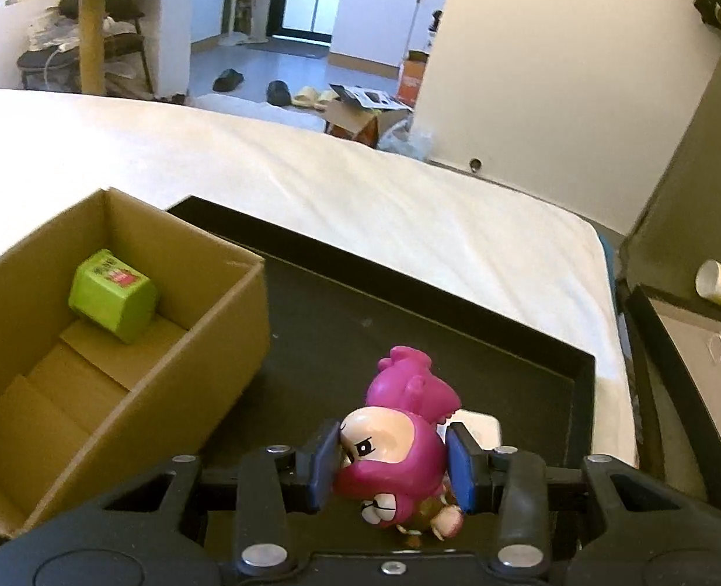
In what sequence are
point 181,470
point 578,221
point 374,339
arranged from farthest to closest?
point 578,221, point 374,339, point 181,470

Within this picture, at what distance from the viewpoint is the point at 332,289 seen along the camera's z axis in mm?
374

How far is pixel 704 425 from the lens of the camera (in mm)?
297

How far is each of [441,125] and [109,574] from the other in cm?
154.1

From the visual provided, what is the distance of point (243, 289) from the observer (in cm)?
22.5

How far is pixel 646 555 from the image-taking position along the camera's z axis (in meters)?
0.04

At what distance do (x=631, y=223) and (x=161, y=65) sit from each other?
197.9 centimetres

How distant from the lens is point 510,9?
109.0cm

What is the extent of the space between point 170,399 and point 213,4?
10.086 ft

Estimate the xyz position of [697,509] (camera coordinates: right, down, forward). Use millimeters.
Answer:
(59, 37, 52)

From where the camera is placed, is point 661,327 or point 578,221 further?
point 578,221

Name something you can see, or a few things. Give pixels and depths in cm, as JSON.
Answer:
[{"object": "pink bird figurine", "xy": [398, 442], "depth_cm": 12.2}, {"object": "green cube toy", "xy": [112, 295], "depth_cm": 25.6}, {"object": "black tray", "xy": [498, 349], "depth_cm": 34.9}, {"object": "open cardboard box", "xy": [217, 349], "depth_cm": 21.5}]

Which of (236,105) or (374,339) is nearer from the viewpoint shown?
(374,339)

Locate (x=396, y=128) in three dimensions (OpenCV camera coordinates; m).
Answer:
(0.110, -0.543, 1.362)

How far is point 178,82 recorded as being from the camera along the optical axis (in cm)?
169.4

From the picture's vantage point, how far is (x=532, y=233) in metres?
0.49

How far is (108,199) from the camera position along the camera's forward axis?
0.27m

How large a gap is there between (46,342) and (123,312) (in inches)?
2.96
